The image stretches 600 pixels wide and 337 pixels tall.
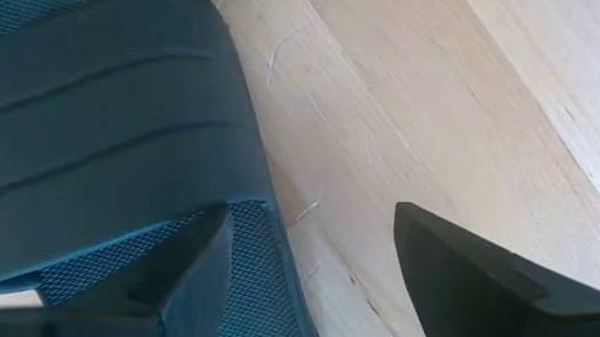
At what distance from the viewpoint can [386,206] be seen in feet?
0.52

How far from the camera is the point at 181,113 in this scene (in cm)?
12.2

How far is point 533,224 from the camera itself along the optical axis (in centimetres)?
15.7

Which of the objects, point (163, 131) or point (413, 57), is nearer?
point (163, 131)

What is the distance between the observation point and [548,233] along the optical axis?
6.17 inches

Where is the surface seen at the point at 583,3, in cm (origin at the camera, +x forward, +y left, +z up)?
(14.8, -10.4, 6.1)

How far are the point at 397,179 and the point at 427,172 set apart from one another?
12 millimetres

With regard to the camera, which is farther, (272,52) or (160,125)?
(272,52)

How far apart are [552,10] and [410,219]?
11.3 centimetres

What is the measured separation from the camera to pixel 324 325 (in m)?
0.16

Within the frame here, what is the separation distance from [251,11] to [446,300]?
0.12 meters

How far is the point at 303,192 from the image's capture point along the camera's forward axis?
15.9 centimetres

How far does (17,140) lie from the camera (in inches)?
4.51

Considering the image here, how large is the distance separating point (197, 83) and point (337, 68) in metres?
0.06

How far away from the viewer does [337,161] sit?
15.7 cm

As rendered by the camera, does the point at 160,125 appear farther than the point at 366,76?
No

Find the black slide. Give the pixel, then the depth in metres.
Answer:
[87,131], 0.116 metres

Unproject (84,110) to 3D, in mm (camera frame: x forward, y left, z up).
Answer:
(118, 65, 17)
